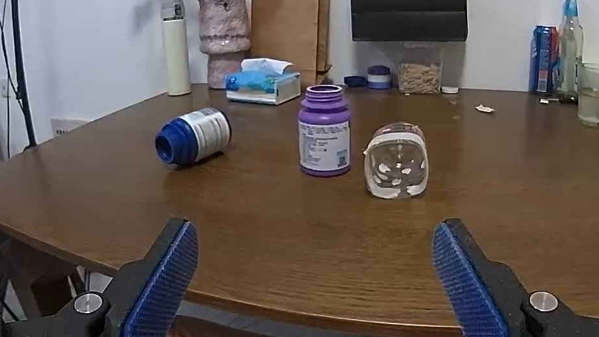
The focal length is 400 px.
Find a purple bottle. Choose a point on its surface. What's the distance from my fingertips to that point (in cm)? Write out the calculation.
Where the fingertips would meet: pixel (319, 226), depth ≈ 12.9 cm
Purple bottle: pixel (323, 116), depth ≈ 44.9 cm
Forward = object depth − fingertip depth = 44.9 − 12.9 = 32.0 cm
Right of the fingertips ≈ 0.7 cm
Down from the fingertips ≈ -3.7 cm
Distance = √(forward² + right² + down²) = √(32.0² + 0.7² + (-3.7)²) = 32.2 cm
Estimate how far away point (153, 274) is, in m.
0.08
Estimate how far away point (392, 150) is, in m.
0.39
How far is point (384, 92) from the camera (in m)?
0.91
